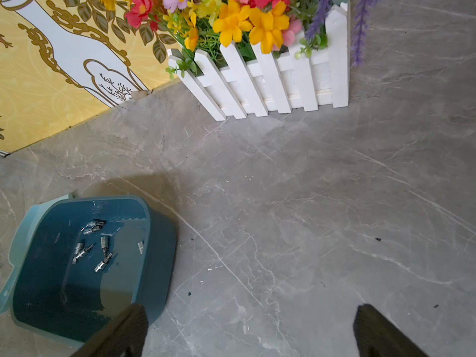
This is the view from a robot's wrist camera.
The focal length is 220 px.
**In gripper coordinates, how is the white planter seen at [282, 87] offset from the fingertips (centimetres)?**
4.3 to the right, 6.7 up, 24.4 forward

